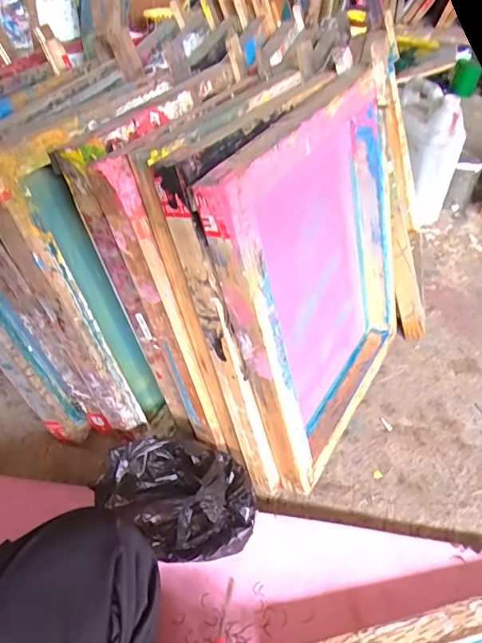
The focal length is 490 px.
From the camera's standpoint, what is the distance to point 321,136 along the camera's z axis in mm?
541

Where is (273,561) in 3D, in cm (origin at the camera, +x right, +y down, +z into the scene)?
(4.1, 30.2, 61.9)

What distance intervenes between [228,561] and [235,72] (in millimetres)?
652

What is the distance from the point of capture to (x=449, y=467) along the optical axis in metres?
0.745

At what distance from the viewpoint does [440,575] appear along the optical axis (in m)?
0.609

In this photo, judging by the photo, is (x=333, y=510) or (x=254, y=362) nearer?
(x=254, y=362)

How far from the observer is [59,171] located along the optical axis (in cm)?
52.6

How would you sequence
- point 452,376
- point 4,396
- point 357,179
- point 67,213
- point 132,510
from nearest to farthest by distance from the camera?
1. point 67,213
2. point 132,510
3. point 357,179
4. point 4,396
5. point 452,376

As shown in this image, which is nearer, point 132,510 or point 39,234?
point 39,234

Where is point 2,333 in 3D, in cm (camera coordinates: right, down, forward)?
(-30.2, 1.6, 62.3)

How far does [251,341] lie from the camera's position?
0.530m

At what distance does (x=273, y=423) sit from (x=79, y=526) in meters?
0.246

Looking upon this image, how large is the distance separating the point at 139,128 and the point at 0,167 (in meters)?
0.154

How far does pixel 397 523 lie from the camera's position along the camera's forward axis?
0.674 m

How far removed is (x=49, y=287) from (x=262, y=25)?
2.344 ft

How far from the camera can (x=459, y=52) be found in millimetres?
1897

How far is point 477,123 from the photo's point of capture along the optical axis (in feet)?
5.822

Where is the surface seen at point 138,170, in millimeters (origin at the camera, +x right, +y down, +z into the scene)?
(-102, -151, 489)

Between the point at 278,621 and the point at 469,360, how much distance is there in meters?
0.578

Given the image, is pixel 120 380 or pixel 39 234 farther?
pixel 120 380

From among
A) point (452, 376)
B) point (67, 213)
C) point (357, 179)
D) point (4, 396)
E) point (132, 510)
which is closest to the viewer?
point (67, 213)

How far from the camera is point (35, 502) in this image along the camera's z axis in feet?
2.095

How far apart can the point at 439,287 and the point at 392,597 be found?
66.4 centimetres
